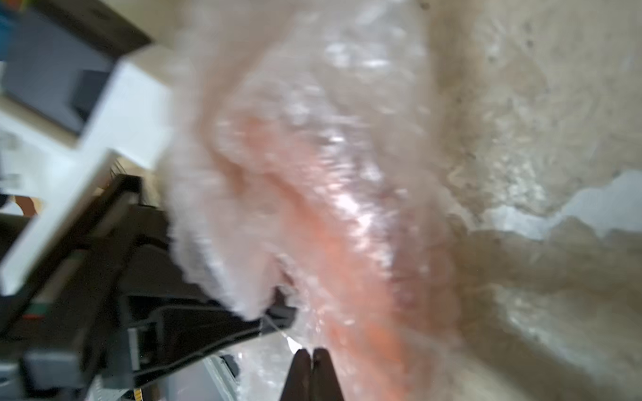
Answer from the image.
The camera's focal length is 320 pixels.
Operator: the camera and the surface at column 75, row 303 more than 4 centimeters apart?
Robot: yes
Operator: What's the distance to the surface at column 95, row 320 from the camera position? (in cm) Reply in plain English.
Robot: In camera coordinates, the surface at column 95, row 320 has a depth of 10.6 centimeters.
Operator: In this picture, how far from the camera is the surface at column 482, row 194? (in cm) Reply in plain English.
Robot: The surface at column 482, row 194 lies at roughly 8.7 centimeters from the camera.
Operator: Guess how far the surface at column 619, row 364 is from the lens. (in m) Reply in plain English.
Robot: The distance between the lens and the surface at column 619, row 364 is 0.074 meters.
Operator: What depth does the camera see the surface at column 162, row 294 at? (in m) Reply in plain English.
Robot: The estimated depth of the surface at column 162, row 294 from the camera is 0.123 meters.
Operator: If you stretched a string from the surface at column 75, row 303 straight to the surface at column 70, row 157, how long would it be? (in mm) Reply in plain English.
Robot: The distance from the surface at column 75, row 303 to the surface at column 70, row 157 is 48 millimeters.
